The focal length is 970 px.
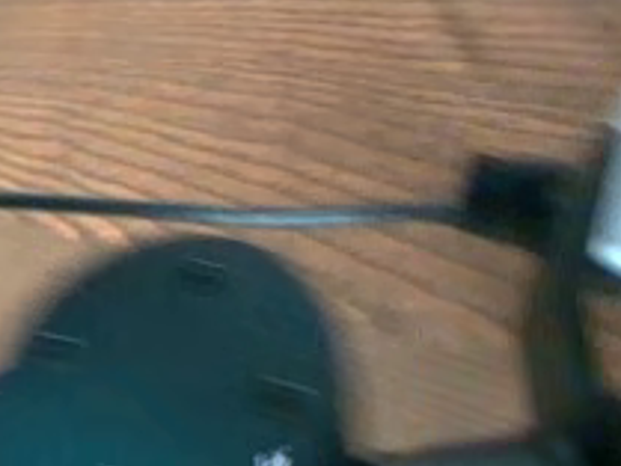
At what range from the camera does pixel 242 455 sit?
14.5cm

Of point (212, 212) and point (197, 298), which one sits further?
point (212, 212)

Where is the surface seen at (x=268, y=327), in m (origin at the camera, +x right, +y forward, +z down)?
(-0.007, 0.157, 0.015)

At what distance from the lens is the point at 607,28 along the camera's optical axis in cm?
34.6

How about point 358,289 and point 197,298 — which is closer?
point 197,298

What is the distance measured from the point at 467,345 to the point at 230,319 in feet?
0.728

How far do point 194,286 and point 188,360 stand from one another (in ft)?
0.046

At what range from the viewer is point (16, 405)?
0.147 metres

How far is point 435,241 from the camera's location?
1.253 feet

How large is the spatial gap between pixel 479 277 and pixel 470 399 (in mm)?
45

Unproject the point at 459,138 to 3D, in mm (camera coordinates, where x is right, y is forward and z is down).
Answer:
(56, 382, -37)

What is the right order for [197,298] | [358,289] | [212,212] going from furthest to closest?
1. [212,212]
2. [358,289]
3. [197,298]

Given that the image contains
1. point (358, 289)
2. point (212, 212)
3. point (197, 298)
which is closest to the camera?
point (197, 298)

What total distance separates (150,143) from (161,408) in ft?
1.251

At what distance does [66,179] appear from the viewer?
0.568 meters

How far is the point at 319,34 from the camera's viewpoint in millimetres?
441

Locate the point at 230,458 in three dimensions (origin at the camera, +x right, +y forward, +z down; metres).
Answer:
(-0.012, 0.144, 0.034)

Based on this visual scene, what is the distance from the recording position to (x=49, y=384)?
150 mm

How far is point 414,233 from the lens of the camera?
39.0 cm

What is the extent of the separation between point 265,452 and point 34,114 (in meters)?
0.505

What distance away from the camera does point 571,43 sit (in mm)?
355

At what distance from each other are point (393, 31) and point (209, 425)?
0.292 meters
